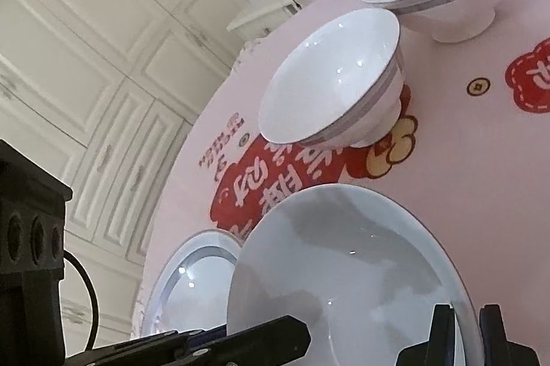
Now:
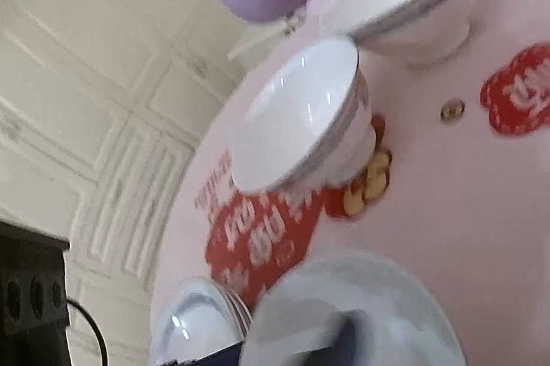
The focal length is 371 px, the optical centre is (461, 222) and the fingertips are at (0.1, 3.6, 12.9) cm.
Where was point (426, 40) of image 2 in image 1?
[455, 21]
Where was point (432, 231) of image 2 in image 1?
[456, 192]
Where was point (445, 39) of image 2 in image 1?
[473, 22]
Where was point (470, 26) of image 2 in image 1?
[496, 13]
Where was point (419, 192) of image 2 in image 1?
[442, 157]
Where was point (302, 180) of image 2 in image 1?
[331, 137]
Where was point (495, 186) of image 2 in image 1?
[517, 156]
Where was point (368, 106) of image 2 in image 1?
[403, 74]
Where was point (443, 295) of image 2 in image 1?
[456, 255]
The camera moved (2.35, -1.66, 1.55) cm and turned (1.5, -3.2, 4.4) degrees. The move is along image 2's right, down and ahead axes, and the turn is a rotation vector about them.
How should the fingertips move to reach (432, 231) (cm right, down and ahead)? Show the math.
Same point in image 1: (456, 192)
Lens distortion: small
Corrected for the turn = (456, 192) rotated by (-1.5, 3.2, -4.4) degrees = (475, 201)
Shift in x = 475 - 432 = 43 px
Pixels from centre = 475 - 461 = 14 px
Depth = (focal length × move right - pixels from centre × move ahead) / shift = (371 × 2.35 - 14 × 1.55) / 43 = (871.85 - 21.7) / 43 = 850.15 / 43 = 19.8 cm
Right of the camera = (x - centre x) × depth / focal length = (432 - 461) × 19.8 / 371 = -1.5 cm
Down from the camera = (y - centre y) × depth / focal length = (231 - 222) × 19.8 / 371 = 0.5 cm
Offset = (right, down, depth) - fingertips = (-1.5, 0.5, 19.8) - (0.1, 3.6, 12.9) = (-1.6, -3.1, 6.9) cm
Between the fingers? no
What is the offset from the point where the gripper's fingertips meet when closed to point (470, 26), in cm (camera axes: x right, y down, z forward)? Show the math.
Same point in image 1: (496, 13)
Lens distortion: noticeable, but triangulation still works here
Corrected for the turn = (496, 13) rotated by (-1.5, 3.2, -4.4) degrees = (501, 22)
Shift in x = 501 - 470 = 31 px
Pixels from centre = 501 - 461 = 40 px
Depth = (focal length × move right - pixels from centre × move ahead) / shift = (371 × 2.35 - 40 × 1.55) / 31 = (871.85 - 62) / 31 = 809.85 / 31 = 26.1 cm
Right of the camera ≈ 0.7 cm
Down from the camera ≈ -15.3 cm
Offset = (right, down, depth) - fingertips = (0.7, -15.3, 26.1) - (0.1, 3.6, 12.9) = (0.6, -18.9, 13.2) cm
Between the fingers? no
